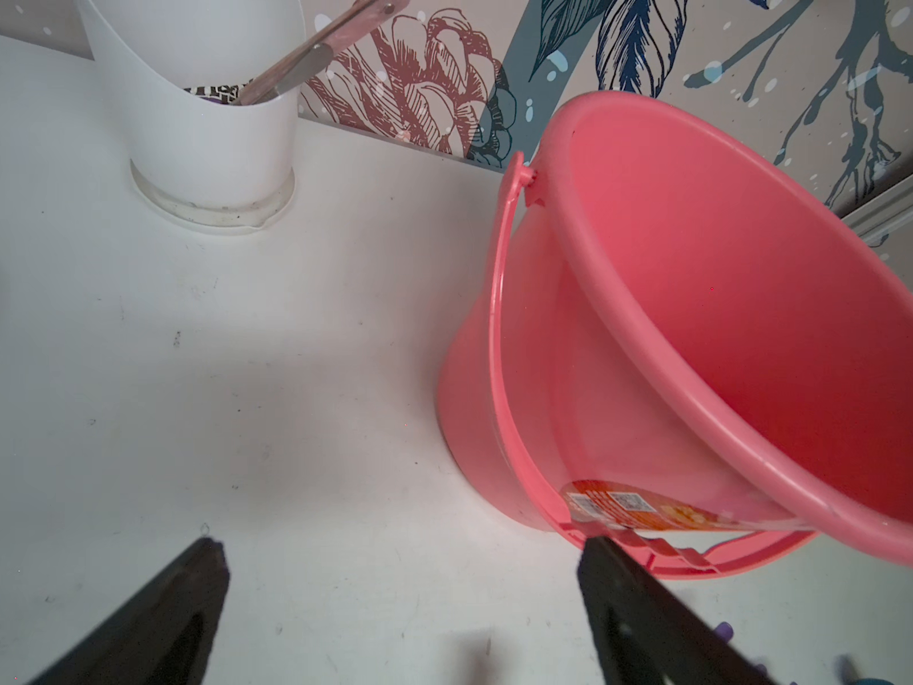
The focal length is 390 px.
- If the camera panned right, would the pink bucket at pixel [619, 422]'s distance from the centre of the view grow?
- no
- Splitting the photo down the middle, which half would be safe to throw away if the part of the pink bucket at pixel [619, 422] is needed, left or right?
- left
